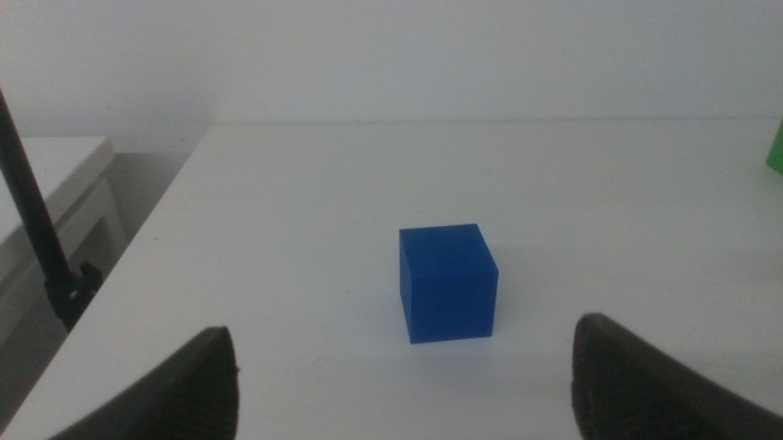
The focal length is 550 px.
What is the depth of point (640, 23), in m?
0.581
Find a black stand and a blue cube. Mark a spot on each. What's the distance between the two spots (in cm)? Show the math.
Black stand: at (71, 289), depth ≈ 46.5 cm
Blue cube: at (447, 263), depth ≈ 31.5 cm
Gap in the image plane ≈ 30.0 cm
Depth gap = 46.5 − 31.5 = 15.0 cm
Straight-line distance = √(gap in the image plane² + depth gap²) = √(30.0² + 15.0²) = 33.5 cm
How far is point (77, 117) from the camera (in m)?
0.640
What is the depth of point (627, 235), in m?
0.434
